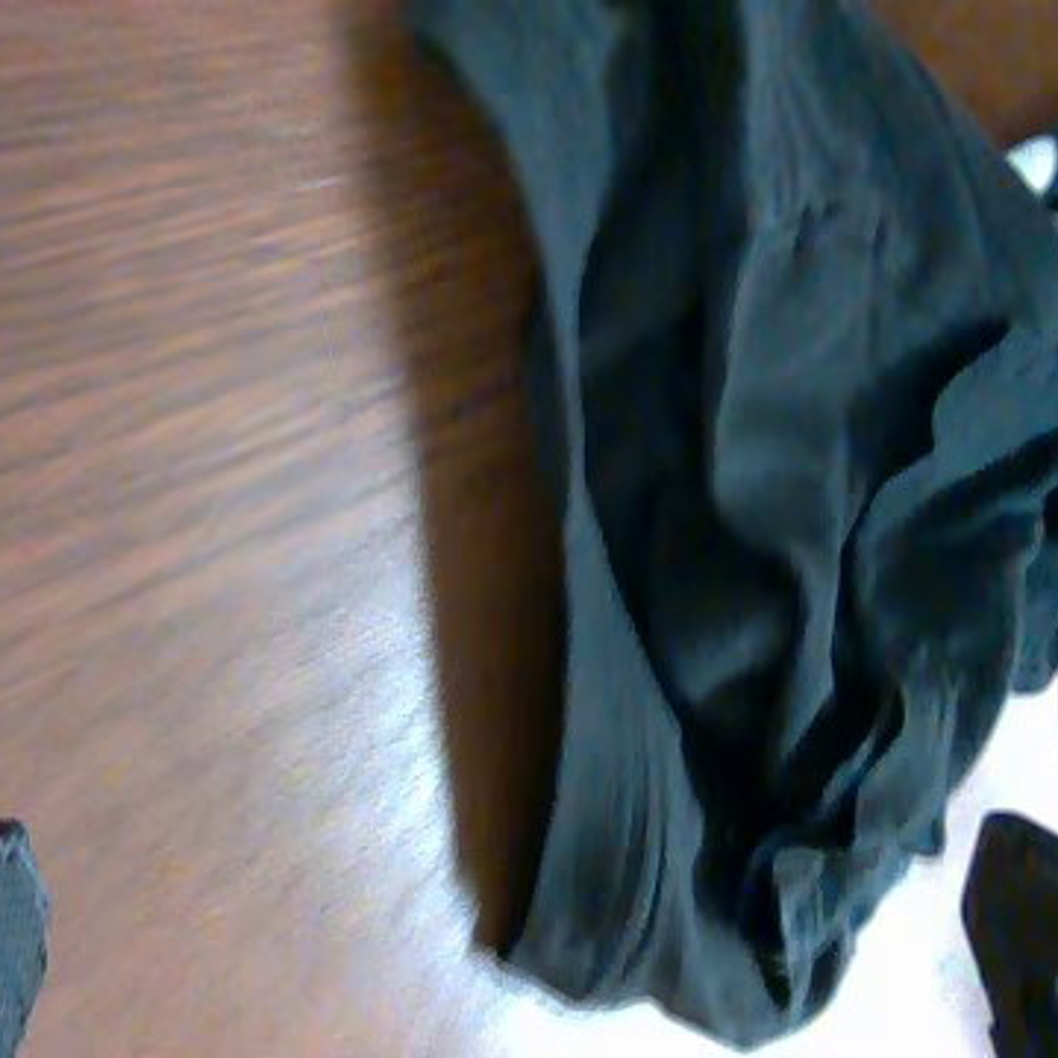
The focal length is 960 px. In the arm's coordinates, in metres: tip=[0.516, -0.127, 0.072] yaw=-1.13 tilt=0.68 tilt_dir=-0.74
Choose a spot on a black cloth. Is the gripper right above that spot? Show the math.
Black cloth: pixel (818, 327)
Going straight down, the gripper lands at: (219, 648)
Error right in the image ≈ 0.133 m
Error up in the image ≈ 0.052 m
Image right, in the arm's axes = (cos(yaw), sin(yaw)) = (cos(-1.13), sin(-1.13)) = (0.427, -0.904)
Image up, in the arm's axes = (-sin(yaw), cos(yaw)) = (0.904, 0.427)
Move = error right × image right + error up × image up = 0.133 × (0.427, -0.904) + 0.052 × (0.904, 0.427) = (0.104, -0.098) m
New position = tip + move = (0.516, -0.127) + (0.104, -0.098) = (0.620, -0.225) m
Distance to move = √(0.104² + (-0.098)²) = 0.143 m
Lined up (within 0.02 m)? 0.143 ≥ 0.02, so no
